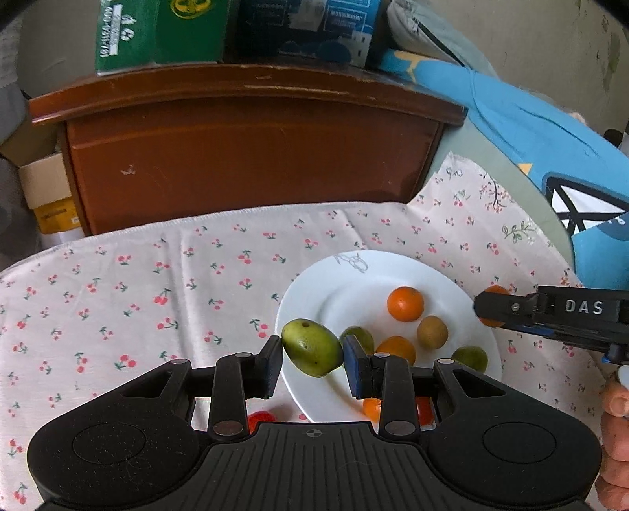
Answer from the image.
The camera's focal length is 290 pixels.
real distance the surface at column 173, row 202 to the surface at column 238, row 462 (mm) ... 289
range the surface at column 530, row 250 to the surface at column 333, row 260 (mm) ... 226
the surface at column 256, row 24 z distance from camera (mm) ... 355
